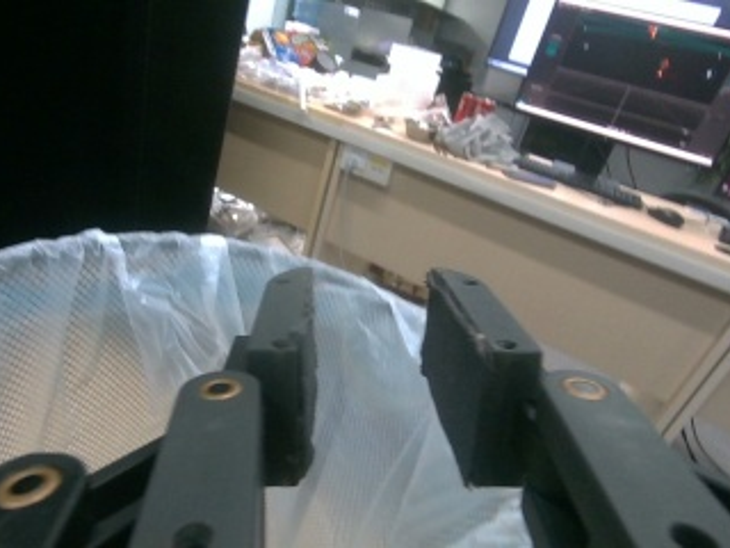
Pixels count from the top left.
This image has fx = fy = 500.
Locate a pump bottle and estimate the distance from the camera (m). not in view
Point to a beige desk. <573, 215>
